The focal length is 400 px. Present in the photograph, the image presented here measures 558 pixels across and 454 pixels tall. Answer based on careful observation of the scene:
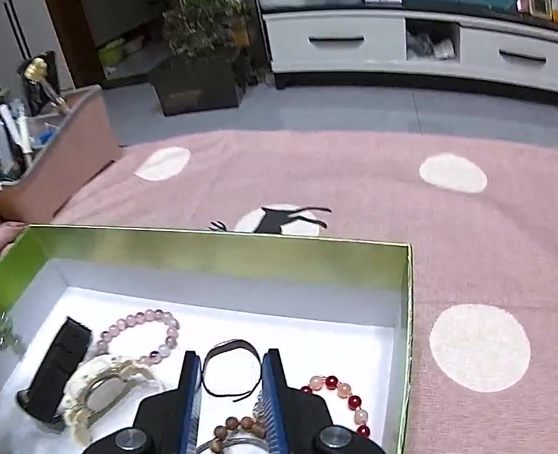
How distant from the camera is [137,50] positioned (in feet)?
10.366

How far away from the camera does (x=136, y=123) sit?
177.3 centimetres

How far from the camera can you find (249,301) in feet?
0.861

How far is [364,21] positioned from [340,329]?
1.585 metres

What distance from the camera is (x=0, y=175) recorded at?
365 millimetres

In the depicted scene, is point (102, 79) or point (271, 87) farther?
point (102, 79)

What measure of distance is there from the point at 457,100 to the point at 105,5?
2.703m

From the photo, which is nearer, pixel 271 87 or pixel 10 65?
pixel 271 87

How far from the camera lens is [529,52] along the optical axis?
4.453 feet

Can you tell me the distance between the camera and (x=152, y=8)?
3.275 metres

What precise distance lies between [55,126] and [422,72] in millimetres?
1568

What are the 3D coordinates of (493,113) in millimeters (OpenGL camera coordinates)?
(917, 489, -1464)

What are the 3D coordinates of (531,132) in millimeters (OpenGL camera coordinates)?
(1030, 400, -1342)

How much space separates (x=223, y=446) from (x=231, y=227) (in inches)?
8.03

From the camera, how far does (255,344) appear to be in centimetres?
25.2

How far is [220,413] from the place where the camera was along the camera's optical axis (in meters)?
0.215

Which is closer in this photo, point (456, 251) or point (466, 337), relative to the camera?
point (466, 337)

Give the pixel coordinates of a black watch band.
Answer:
(60, 371)
